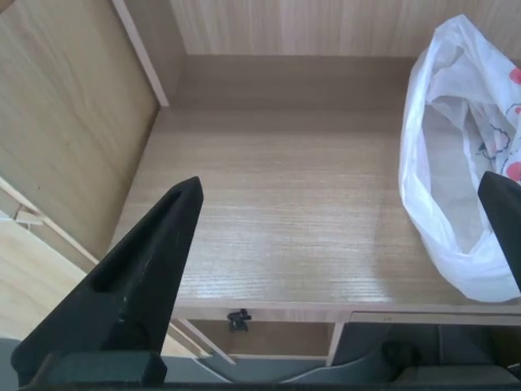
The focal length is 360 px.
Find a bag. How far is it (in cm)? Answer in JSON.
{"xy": [471, 134], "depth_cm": 55.0}
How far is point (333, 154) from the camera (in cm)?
53.8
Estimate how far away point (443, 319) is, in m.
0.475
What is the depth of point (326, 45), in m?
0.647
